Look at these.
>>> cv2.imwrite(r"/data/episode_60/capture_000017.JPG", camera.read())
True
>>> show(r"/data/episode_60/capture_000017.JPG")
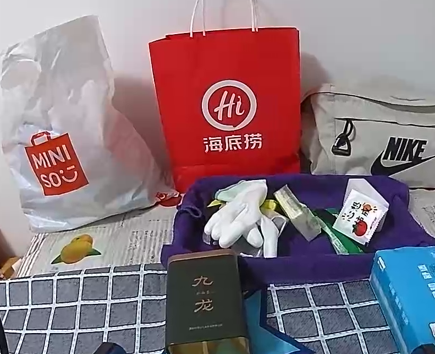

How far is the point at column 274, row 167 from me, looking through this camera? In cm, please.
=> 58.1 cm
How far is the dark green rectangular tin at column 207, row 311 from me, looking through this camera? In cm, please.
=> 30.3 cm
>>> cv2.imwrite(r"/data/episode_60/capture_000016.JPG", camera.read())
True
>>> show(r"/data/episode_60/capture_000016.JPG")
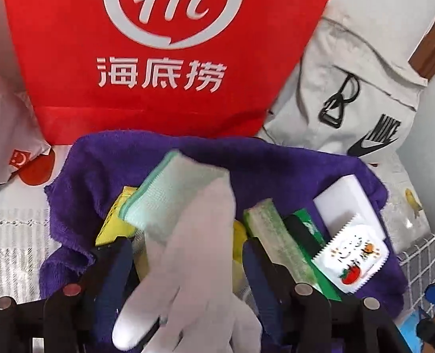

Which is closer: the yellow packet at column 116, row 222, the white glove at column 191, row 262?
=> the white glove
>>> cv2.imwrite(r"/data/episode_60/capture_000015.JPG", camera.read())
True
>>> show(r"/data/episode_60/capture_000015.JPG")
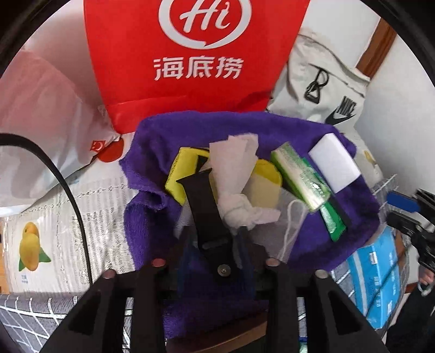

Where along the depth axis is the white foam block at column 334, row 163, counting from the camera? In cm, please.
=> 20.0 cm
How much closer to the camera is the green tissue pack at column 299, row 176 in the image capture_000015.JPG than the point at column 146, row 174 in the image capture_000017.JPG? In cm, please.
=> 42.3 cm
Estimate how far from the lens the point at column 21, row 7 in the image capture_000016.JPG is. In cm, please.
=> 8.6 cm
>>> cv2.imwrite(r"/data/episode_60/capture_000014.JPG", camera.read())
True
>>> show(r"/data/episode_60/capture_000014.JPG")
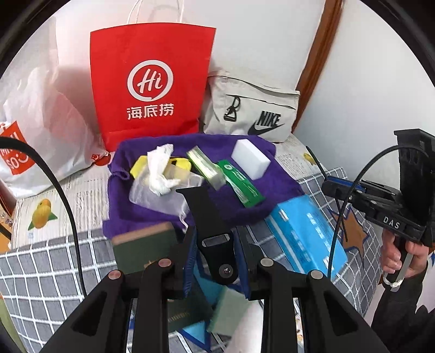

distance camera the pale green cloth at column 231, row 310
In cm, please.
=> 17.8 cm
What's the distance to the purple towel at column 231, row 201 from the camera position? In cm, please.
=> 29.9 cm
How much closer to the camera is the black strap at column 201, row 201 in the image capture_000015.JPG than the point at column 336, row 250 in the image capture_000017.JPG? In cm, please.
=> 30.0 cm
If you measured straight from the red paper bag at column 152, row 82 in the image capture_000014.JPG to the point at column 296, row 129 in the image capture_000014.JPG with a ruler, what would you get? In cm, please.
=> 68.6 cm
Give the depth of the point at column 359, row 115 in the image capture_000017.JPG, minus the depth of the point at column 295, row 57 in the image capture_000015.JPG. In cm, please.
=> 36.9 cm
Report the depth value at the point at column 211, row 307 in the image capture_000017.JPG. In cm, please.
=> 30.5 cm
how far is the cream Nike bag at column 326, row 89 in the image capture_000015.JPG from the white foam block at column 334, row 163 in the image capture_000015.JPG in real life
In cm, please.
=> 12.9 cm
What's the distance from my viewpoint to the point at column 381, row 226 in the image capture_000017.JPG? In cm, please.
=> 45.6 cm
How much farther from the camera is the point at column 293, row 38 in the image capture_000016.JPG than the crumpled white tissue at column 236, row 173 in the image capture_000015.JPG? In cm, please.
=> 2.8 cm
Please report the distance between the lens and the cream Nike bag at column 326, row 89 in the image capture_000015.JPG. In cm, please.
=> 19.7 cm
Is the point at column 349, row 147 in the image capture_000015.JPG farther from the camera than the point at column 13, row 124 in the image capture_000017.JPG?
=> no
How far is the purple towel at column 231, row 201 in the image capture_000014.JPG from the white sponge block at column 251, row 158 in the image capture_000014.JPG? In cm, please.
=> 10.3 cm
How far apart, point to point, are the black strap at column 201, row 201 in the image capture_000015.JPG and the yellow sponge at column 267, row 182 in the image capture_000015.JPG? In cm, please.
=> 6.4 cm
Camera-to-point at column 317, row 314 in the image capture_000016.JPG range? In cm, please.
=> 6.4 cm
